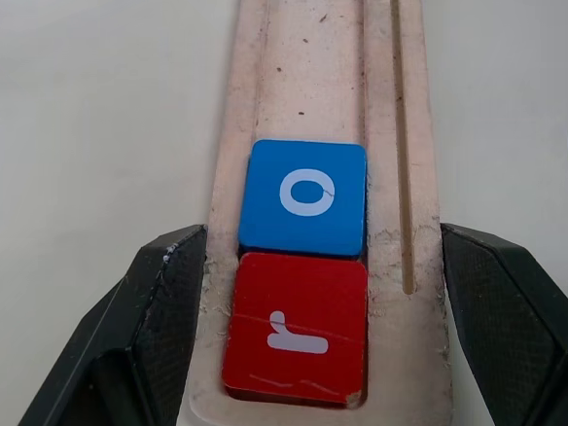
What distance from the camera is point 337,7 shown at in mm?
131

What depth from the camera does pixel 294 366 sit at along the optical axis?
3.37 inches

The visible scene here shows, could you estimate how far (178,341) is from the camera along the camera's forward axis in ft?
0.261

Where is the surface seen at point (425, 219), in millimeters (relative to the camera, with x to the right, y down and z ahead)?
(37, 2, 99)

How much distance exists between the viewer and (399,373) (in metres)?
0.088

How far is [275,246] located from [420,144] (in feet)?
0.168

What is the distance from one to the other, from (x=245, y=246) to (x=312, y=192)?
2.2cm

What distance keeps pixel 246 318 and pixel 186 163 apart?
4.9 cm

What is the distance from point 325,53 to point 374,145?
0.128ft

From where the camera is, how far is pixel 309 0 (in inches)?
5.24

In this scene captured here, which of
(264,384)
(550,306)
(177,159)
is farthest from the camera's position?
(177,159)

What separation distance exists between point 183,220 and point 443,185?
7.2cm

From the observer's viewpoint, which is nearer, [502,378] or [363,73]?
[502,378]

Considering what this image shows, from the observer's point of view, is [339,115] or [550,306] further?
[339,115]

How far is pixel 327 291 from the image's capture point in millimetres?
90

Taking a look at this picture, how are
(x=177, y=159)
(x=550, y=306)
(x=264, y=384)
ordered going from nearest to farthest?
(x=550, y=306) < (x=264, y=384) < (x=177, y=159)

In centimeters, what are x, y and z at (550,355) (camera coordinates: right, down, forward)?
(4.2, 2.2, 5.9)

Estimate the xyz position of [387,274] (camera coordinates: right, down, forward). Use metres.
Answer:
(0.026, 0.015, 0.096)

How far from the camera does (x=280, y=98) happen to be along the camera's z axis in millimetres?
121

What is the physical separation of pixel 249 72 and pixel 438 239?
0.258 ft

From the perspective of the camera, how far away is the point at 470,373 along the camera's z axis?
0.091 meters

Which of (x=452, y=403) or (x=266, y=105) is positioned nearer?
(x=452, y=403)

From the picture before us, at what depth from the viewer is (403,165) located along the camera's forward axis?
107 mm
